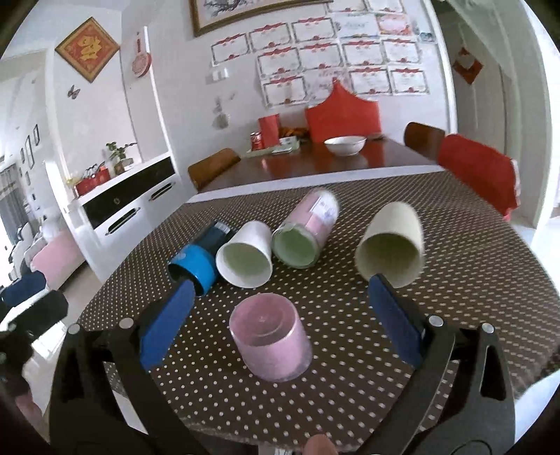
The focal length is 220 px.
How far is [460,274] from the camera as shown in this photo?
7.93 inches

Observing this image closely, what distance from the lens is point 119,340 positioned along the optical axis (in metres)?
0.05

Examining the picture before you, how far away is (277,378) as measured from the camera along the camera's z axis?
15.5cm

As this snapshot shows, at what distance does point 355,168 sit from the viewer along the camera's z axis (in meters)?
0.64

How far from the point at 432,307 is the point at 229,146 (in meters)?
1.50

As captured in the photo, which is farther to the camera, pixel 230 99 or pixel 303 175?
pixel 230 99

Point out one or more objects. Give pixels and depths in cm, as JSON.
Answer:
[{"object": "polka-dot desk", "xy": [350, 396], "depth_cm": 12.9}, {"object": "cream cup", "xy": [392, 247], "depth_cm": 25.2}]

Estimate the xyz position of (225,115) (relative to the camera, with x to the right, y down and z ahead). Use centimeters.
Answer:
(-38.3, -69.8, 134.7)

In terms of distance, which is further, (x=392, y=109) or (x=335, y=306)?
(x=392, y=109)

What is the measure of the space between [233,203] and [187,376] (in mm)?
457

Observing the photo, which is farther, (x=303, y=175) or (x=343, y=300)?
(x=303, y=175)

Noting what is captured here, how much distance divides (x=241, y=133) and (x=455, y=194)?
4.372ft

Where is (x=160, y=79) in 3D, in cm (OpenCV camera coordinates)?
(-95.0, -107.3, 124.1)

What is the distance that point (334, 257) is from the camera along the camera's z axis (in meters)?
0.30

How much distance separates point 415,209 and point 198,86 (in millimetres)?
1540

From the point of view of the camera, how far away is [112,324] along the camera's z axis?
23.5cm

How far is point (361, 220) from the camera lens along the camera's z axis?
14.59 inches

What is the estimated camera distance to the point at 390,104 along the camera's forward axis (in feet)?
3.71
